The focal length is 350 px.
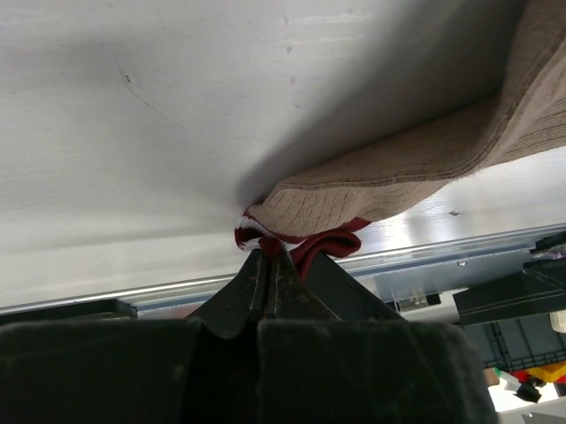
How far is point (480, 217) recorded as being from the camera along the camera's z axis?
21.8 cm

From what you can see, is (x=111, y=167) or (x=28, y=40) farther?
(x=111, y=167)

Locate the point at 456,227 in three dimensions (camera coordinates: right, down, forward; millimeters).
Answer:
(117, 7, 235)

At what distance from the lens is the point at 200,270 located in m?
0.222

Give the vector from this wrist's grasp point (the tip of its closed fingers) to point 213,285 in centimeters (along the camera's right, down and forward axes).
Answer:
(-5.3, 4.0, 13.5)

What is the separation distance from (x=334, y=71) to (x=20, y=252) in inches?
5.58

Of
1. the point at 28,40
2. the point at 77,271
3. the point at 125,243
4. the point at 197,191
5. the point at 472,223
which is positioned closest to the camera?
the point at 28,40

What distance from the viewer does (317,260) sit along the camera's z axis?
162mm

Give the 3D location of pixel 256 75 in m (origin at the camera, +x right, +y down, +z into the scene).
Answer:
(-0.006, -0.028, 0.069)

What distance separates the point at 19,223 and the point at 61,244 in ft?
0.086

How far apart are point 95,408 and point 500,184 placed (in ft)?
0.587

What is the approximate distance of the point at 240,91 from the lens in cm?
7.3

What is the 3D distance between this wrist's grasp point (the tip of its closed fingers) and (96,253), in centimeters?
8.0

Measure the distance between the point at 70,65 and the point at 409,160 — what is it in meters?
0.079

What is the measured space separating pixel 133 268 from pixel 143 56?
5.95 inches

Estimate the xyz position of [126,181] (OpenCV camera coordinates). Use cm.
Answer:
(-4.6, -1.0, 10.0)

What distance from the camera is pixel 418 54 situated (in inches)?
2.81

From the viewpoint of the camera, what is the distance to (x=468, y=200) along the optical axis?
0.177 meters

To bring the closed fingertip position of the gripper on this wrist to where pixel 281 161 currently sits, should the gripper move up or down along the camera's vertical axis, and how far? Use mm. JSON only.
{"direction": "up", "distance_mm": 33}

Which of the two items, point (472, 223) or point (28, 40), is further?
point (472, 223)

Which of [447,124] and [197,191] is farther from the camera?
[197,191]

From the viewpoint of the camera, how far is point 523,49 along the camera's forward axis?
64mm

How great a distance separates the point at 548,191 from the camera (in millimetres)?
186

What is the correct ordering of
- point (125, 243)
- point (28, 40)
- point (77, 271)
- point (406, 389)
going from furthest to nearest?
point (77, 271)
point (125, 243)
point (28, 40)
point (406, 389)

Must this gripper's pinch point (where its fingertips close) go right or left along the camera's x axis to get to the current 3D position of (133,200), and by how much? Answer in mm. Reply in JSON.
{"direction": "left", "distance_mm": 43}

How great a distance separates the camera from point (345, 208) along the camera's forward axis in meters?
0.120

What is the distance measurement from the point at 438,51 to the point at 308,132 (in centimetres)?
3.5
